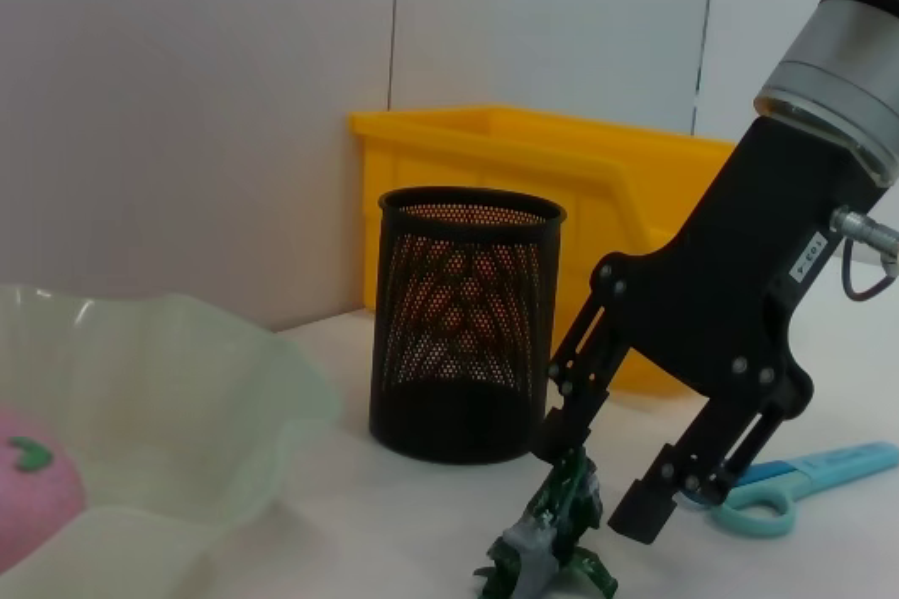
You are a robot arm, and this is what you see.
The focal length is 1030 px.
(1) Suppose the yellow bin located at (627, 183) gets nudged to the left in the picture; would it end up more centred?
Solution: yes
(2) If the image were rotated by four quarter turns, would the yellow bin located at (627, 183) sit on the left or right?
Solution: right
